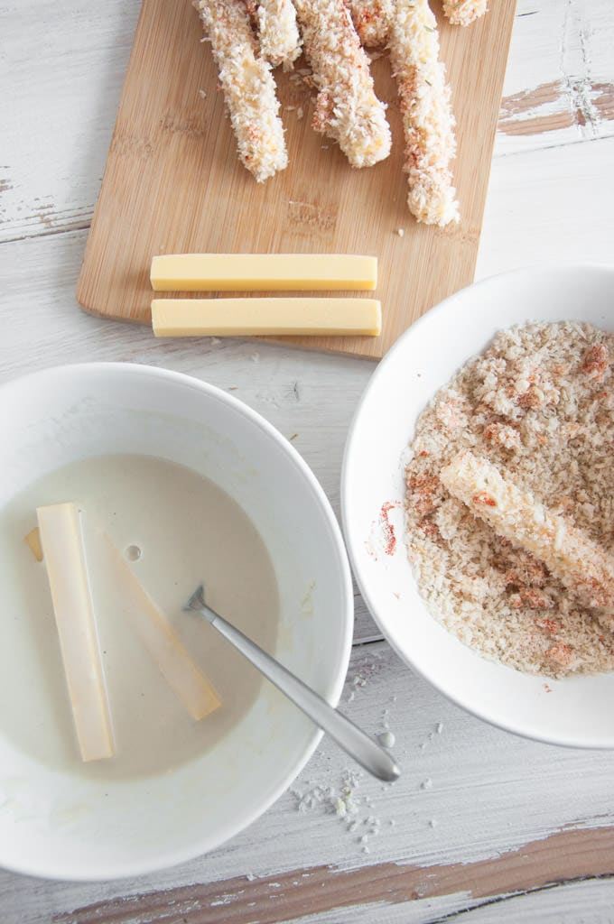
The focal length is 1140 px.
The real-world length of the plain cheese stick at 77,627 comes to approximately 4 inches.
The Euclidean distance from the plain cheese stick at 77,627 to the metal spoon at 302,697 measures 4 inches.
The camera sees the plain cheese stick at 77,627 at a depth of 19 inches.
